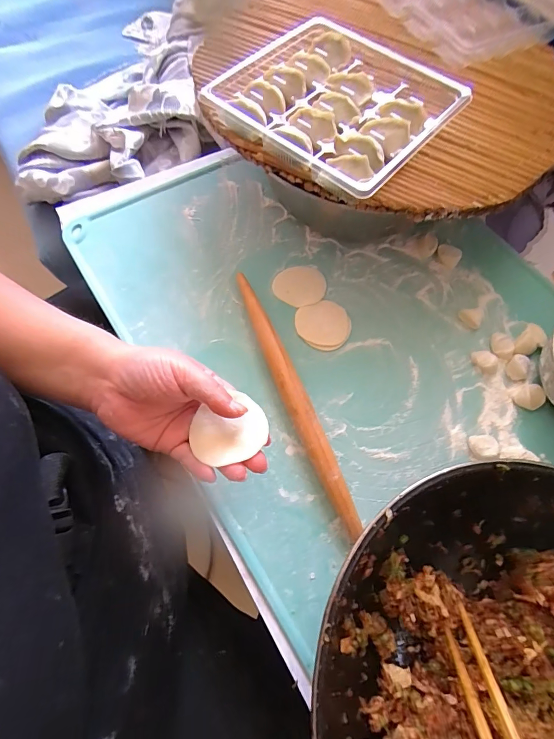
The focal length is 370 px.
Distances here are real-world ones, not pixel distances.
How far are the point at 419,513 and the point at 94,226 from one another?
50.2 centimetres

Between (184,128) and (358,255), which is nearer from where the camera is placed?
(358,255)

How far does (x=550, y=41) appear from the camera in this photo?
1.543 feet

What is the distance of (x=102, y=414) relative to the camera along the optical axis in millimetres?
262

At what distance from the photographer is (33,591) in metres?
0.18

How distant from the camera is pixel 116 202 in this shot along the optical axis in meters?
0.49

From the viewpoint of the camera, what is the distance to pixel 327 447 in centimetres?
35.7

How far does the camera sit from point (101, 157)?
2.128 feet

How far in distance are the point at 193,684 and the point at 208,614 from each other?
5.8 centimetres

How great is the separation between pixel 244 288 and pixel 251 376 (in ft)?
0.35

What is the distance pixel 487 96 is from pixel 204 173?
36.8 cm

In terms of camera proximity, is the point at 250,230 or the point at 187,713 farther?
the point at 250,230

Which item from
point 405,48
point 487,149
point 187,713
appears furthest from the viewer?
point 405,48

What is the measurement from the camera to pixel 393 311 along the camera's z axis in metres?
0.44

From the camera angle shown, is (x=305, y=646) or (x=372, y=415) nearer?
(x=305, y=646)

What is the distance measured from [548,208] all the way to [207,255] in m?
0.49

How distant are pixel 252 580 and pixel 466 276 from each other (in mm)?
427

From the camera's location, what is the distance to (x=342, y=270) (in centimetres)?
46.4

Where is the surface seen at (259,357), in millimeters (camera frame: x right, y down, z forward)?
(-20, -14, 411)

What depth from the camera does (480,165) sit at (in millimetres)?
378

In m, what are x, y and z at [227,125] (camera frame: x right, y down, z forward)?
(-0.051, -0.254, 0.382)

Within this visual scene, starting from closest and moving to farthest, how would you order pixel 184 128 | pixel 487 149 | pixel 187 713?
pixel 187 713, pixel 487 149, pixel 184 128

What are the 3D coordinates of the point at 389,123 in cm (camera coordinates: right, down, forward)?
(10.8, -23.7, 35.3)
